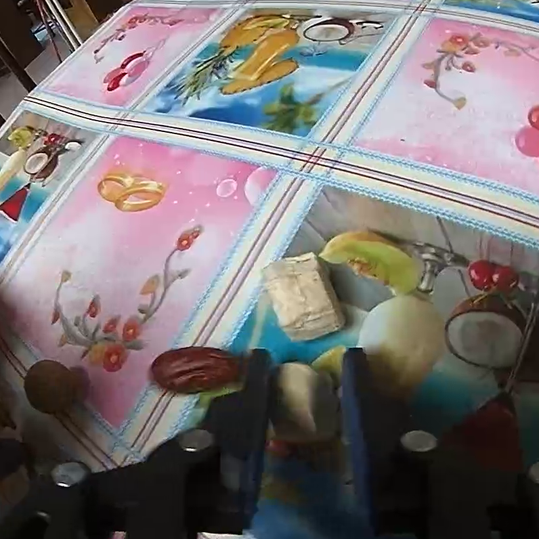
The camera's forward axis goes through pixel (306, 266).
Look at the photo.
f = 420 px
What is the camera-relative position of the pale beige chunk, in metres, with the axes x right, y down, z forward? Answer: (0.001, 0.043, 0.114)
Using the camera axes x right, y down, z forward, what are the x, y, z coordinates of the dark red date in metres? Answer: (-0.033, 0.035, 0.125)
